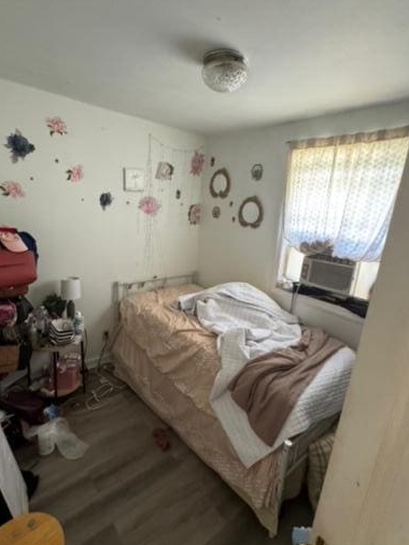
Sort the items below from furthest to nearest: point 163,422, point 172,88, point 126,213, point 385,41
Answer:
point 126,213 > point 163,422 > point 172,88 > point 385,41

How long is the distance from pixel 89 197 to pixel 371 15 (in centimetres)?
212

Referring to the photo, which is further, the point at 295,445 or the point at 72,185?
the point at 72,185

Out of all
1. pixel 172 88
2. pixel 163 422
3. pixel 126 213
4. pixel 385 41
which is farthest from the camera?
pixel 126 213

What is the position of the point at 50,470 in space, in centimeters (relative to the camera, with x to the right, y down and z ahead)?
(-99, 125, 173)

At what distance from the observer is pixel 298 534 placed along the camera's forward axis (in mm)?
1104

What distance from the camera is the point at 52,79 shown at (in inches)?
68.0

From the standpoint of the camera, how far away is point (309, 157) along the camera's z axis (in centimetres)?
230

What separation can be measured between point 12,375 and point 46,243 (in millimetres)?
1105

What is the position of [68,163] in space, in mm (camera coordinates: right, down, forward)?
(-1125, -896, 2173)

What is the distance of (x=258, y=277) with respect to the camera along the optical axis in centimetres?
283

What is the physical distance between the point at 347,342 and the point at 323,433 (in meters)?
0.78

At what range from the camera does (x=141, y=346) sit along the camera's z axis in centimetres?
233

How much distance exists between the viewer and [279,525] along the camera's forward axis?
160 centimetres

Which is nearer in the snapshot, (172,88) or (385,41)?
(385,41)

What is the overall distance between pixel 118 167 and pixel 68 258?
947mm

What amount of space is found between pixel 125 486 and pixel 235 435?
769 millimetres

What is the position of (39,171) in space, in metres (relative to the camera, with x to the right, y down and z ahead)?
(-1.29, -0.79, 2.05)

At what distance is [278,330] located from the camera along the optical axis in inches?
86.4

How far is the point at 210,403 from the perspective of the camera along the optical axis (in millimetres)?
1733

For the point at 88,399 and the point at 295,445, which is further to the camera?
the point at 88,399

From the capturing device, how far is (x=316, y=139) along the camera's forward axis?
2.23 metres

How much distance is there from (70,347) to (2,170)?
139 cm
